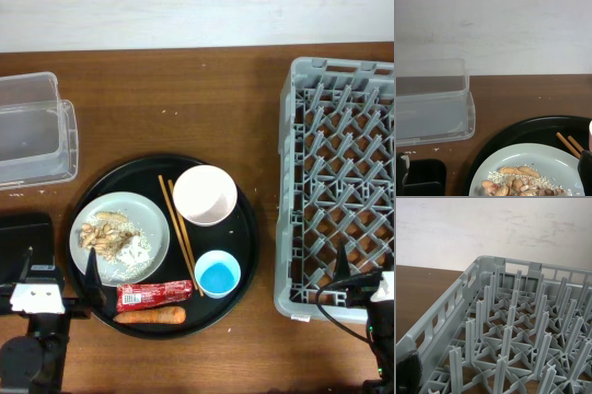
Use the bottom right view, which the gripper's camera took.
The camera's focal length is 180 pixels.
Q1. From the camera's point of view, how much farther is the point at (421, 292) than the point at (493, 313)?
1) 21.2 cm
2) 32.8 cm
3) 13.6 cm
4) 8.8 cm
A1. 4

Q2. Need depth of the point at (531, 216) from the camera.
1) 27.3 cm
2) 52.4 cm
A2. 2

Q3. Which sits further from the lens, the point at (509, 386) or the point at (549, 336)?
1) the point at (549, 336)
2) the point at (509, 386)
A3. 2

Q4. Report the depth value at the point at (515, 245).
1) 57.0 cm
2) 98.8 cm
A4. 1

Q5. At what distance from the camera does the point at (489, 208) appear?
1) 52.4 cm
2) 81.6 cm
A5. 1

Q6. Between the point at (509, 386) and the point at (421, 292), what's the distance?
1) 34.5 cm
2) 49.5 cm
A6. 1

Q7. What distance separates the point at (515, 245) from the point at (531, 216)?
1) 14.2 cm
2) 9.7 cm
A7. 2

